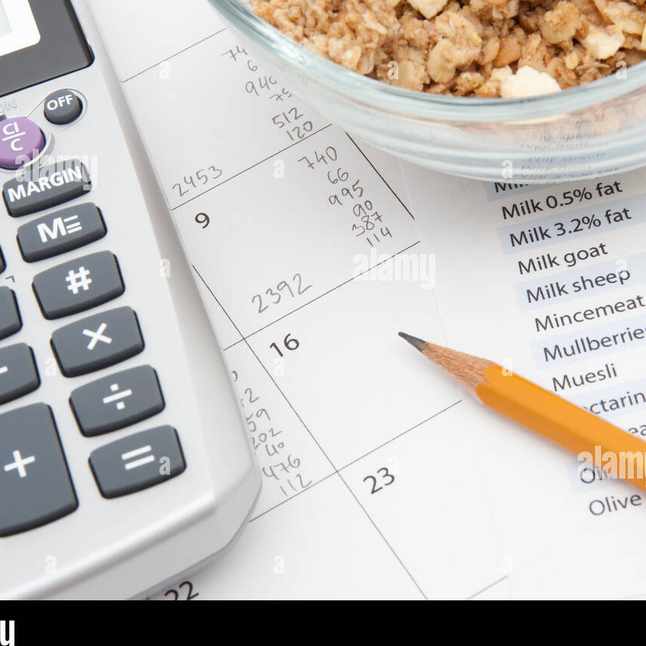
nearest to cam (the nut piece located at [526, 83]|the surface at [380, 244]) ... nut piece located at [526, 83]
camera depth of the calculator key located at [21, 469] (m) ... 0.185
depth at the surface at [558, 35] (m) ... 0.194
